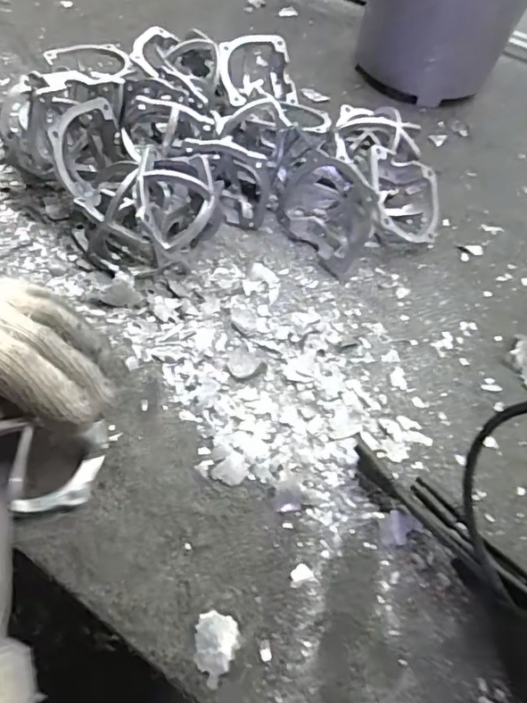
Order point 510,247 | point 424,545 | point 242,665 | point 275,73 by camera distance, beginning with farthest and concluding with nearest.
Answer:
point 275,73, point 510,247, point 424,545, point 242,665

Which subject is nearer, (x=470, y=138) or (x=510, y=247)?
(x=510, y=247)

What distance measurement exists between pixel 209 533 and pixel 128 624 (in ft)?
0.205

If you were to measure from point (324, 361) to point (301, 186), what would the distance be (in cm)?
16.3

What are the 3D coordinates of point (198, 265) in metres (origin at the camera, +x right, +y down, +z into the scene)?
(-0.055, -0.073, 0.434)

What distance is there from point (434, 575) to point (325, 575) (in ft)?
0.212

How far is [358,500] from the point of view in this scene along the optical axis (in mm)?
345

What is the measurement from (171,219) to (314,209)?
0.138m

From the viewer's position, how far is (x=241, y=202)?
47.1cm

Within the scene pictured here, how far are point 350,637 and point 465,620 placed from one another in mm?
67

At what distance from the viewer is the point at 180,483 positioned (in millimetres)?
331

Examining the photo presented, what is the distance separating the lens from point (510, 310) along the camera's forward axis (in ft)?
1.517

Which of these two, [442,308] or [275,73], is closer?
[442,308]

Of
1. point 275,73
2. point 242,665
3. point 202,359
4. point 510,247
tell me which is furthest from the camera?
point 275,73

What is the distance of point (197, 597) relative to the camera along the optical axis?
29.8cm

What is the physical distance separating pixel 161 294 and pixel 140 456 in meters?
0.131

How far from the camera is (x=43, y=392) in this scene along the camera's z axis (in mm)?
273

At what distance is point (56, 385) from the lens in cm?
27.8

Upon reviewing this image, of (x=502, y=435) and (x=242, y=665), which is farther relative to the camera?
(x=502, y=435)

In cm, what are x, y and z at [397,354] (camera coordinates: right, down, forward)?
(10.0, 0.1, 41.7)

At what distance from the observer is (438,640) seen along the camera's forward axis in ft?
1.014

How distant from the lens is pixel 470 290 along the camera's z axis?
471 mm

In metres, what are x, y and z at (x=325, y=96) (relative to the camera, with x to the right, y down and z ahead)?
(0.073, -0.305, 0.619)
